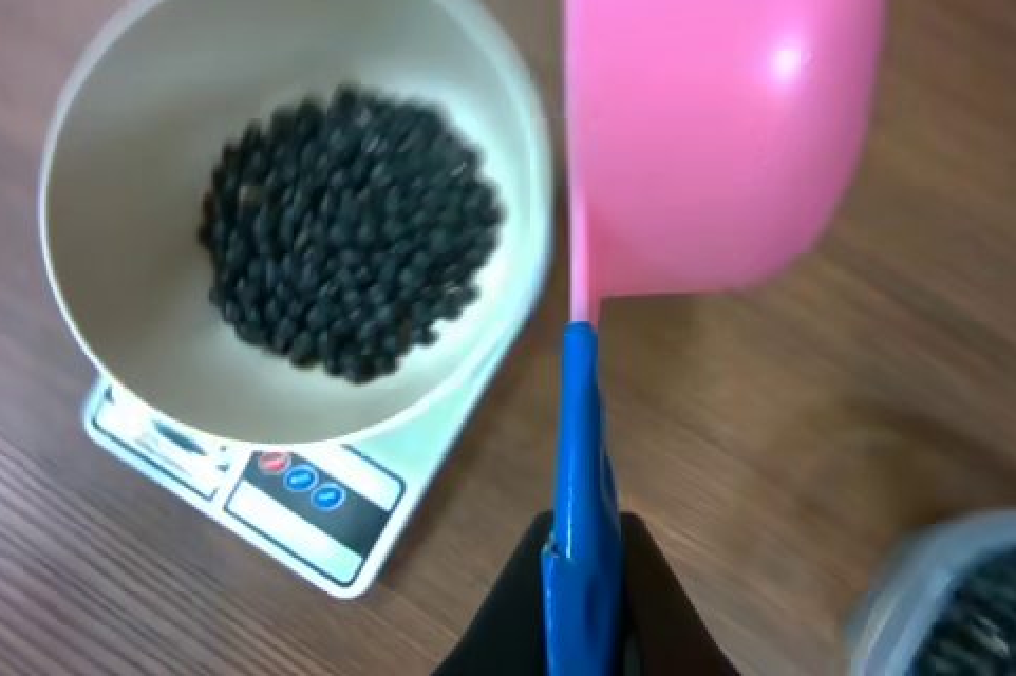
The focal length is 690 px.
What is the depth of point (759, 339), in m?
0.31
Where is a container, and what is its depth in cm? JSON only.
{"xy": [943, 556], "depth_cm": 23.5}
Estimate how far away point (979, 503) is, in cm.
30.4
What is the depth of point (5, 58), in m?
0.34
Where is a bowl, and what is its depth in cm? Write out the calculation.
Position in the image: (286, 17)
Endpoints: (41, 192), (550, 192)
Apparent size = 550 - 41 = 509 px
Actual size ≈ 17.0 cm
Depth = focal length * actual size / apparent size = 690 * 17.0 / 509 = 23.0 cm
